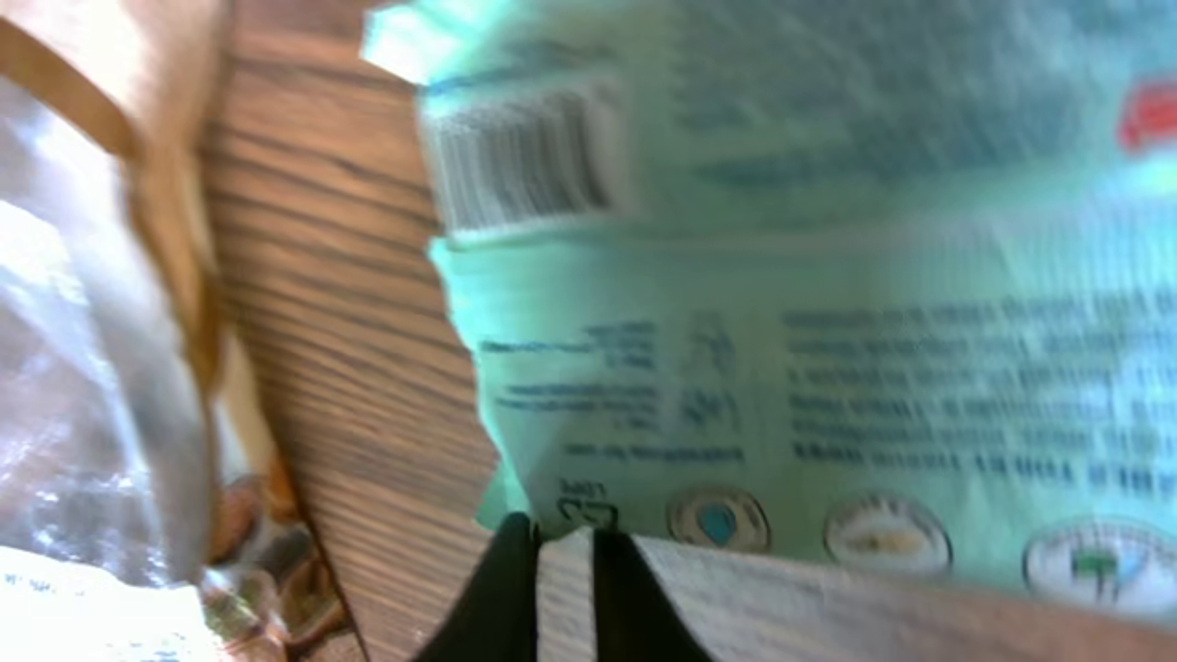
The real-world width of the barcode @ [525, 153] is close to 1.7 centimetres.
